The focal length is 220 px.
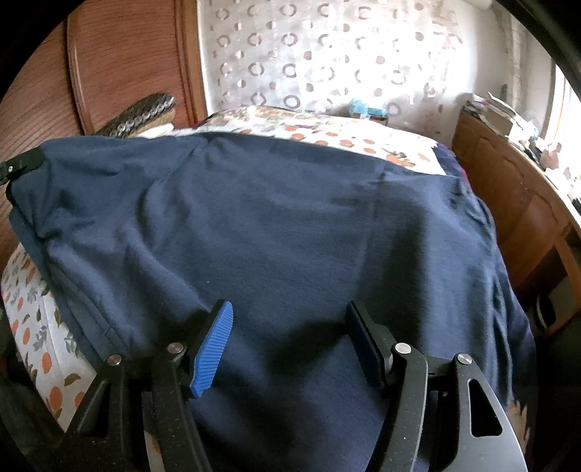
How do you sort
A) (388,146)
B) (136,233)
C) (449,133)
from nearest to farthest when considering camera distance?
(136,233)
(388,146)
(449,133)

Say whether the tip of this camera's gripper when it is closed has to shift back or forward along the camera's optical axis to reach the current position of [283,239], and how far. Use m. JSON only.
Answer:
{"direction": "forward", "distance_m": 0.059}

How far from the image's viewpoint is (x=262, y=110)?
4.089 ft

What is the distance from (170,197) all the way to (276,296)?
0.178 m

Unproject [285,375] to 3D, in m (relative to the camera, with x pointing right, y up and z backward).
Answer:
(-0.002, -0.076, -0.120)

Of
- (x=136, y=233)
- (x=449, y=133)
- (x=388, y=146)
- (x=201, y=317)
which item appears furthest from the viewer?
(x=449, y=133)

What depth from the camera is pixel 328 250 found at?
0.178m

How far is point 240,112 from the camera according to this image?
3.923 feet

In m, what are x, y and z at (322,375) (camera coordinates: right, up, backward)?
(0.020, -0.076, -0.117)

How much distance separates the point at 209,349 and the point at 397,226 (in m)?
0.170

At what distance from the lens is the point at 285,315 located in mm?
145

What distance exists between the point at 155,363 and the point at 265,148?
0.298 meters

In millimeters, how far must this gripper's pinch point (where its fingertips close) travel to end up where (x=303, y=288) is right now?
30

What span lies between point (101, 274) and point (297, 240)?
0.617ft

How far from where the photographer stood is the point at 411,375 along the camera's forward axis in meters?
0.061

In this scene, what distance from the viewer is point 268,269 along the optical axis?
169 mm

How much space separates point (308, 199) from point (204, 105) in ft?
7.326

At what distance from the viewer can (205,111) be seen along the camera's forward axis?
1.836m

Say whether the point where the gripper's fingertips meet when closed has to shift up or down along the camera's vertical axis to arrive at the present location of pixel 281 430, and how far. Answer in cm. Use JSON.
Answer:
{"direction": "down", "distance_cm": 6.6}

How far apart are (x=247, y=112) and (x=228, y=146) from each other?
1139 millimetres

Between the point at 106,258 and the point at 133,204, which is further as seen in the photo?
the point at 133,204

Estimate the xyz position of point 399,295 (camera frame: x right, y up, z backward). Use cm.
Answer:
(7.7, -3.3, -14.2)

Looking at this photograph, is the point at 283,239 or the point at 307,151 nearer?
the point at 283,239

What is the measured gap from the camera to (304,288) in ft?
0.516

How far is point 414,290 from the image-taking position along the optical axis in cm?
13.8

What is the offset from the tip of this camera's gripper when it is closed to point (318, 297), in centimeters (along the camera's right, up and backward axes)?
(1.9, 0.2, -2.2)

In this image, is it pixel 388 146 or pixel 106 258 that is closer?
pixel 106 258
